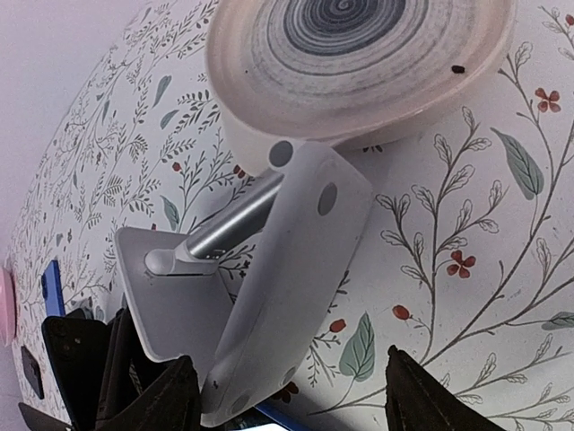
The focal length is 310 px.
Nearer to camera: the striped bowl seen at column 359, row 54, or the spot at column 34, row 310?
the striped bowl seen at column 359, row 54
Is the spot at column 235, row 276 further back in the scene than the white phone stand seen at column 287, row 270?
yes
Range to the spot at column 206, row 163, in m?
about 0.193 m
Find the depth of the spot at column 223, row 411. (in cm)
about 9.2 cm
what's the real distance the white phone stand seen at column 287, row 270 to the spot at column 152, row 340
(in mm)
about 68 mm
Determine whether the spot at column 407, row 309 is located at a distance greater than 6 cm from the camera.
yes
